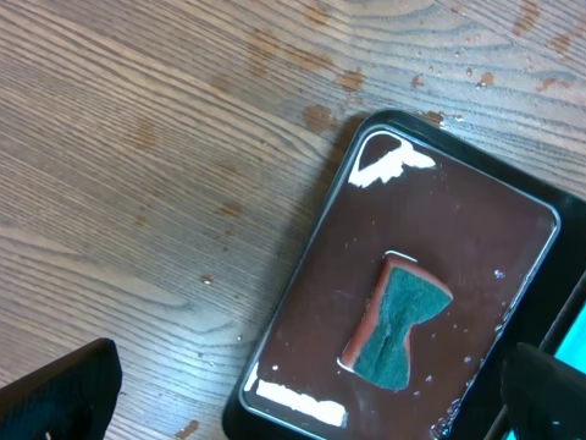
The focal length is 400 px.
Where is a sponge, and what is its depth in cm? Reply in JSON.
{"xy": [410, 298], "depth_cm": 28.9}
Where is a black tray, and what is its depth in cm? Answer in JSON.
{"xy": [578, 238], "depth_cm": 28.8}
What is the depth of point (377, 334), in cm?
30.1
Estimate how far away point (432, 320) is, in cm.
31.9
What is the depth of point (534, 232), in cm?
30.7
